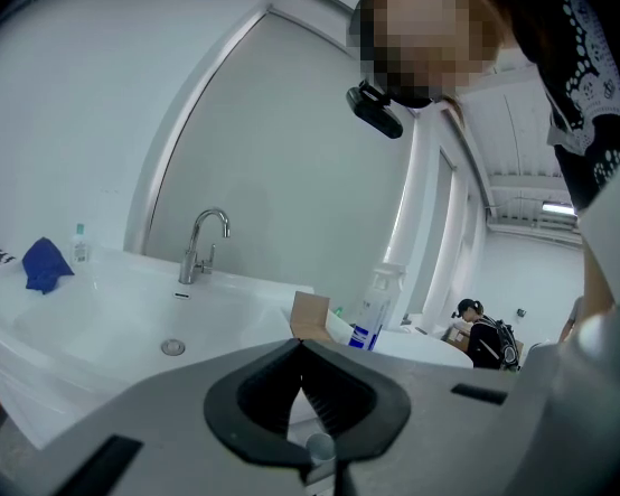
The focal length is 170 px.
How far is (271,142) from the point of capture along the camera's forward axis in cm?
76.6

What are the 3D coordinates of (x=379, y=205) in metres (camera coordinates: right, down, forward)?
(0.514, -0.317, 1.193)

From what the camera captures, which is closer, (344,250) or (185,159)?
(185,159)

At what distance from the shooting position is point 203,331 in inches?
16.34

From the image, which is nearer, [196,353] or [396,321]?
[196,353]

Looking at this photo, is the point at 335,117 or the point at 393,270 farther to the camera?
the point at 335,117

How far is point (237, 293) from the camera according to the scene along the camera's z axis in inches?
21.99

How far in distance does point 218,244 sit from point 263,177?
38.4cm

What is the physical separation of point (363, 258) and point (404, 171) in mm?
851

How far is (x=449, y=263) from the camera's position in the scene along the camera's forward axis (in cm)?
171.3

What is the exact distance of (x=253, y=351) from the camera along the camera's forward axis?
8.2 cm

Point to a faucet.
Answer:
[187,268]

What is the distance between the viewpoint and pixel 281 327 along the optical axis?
453 millimetres

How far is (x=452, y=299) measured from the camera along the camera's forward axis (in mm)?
2077

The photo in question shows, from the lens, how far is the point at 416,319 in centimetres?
180.1

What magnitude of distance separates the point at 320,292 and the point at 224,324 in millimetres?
680

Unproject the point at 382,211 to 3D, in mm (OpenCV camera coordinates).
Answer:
(539, -281, 1214)

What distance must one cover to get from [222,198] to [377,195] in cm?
101.1
